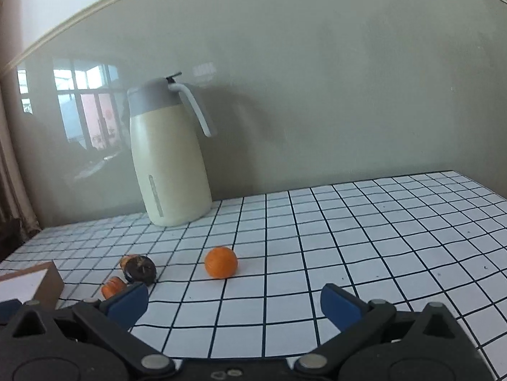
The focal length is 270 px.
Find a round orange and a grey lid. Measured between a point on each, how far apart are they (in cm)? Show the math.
Round orange: pixel (220, 262), depth ≈ 30.3 cm
Grey lid: pixel (151, 97), depth ≈ 40.6 cm
Difference across the image ≈ 28.8 cm
Depth difference = 40.6 − 30.3 = 10.3 cm
Total distance = √(difference across the image² + depth difference²) = √(28.8² + 10.3²) = 30.6 cm
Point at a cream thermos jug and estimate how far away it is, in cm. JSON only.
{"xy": [166, 155], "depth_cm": 43.9}
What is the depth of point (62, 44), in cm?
47.8
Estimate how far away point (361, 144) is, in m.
0.515
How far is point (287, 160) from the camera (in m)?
0.551
